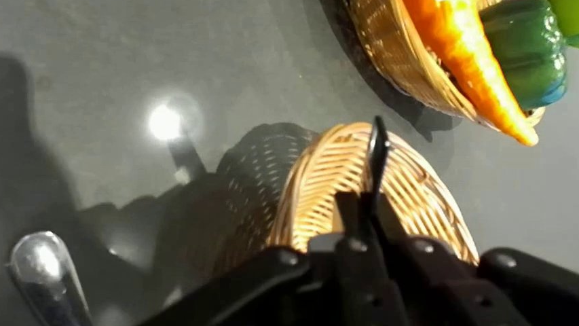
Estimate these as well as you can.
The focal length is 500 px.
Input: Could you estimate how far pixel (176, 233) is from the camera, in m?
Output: Its depth is about 0.22 m.
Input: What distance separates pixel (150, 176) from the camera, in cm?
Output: About 22 cm from the camera.
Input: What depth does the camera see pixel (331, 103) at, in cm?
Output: Its depth is about 33 cm.
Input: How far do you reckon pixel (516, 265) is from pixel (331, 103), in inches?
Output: Best guess: 9 in.
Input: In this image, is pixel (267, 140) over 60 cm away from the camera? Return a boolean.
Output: false
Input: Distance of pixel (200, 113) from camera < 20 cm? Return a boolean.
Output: false
